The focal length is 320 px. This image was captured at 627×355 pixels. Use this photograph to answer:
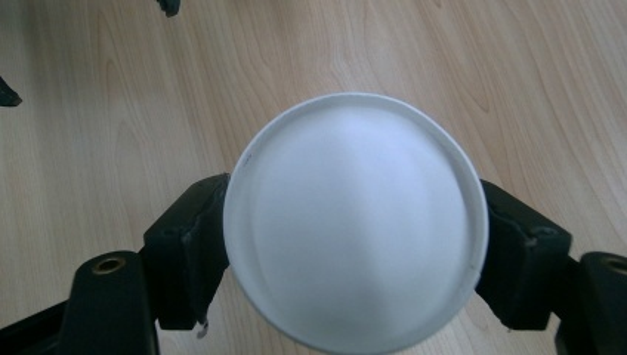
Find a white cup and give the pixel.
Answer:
[355,222]

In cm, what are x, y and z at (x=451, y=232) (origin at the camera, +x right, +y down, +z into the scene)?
(3.2, 1.3, 7.3)

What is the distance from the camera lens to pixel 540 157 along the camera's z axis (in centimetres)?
24.4

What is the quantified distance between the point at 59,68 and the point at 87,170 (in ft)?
0.319

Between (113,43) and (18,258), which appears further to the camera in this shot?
(113,43)

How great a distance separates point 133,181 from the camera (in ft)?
0.840

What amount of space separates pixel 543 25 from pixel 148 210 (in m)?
0.352

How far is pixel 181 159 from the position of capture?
0.844 feet

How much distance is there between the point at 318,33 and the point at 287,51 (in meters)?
0.030

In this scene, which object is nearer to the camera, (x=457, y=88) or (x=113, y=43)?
(x=457, y=88)

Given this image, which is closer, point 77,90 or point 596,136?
point 596,136

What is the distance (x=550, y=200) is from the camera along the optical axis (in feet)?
0.782

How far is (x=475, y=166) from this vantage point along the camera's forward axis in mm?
245

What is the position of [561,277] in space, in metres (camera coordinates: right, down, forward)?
(0.051, 0.021, 0.066)

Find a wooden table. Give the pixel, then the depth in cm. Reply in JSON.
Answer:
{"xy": [516, 89], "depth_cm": 25.4}

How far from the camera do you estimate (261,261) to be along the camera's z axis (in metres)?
0.074

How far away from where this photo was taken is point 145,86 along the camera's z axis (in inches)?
10.61

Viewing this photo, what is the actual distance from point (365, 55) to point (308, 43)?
4.9 centimetres

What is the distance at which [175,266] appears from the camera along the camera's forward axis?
0.066 metres
